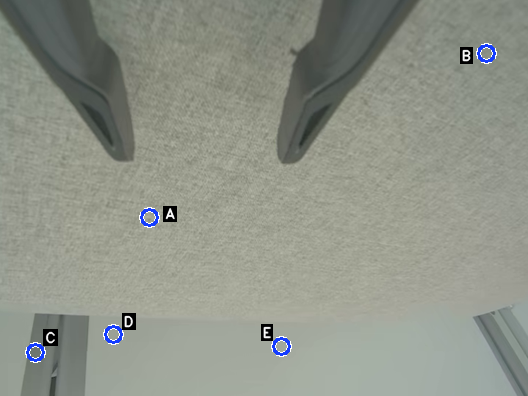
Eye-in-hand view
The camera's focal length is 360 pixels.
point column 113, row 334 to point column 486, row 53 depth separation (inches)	15
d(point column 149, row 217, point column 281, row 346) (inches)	22
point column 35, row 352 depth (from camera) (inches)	18
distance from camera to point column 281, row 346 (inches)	26
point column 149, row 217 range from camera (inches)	6
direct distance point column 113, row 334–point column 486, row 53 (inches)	21
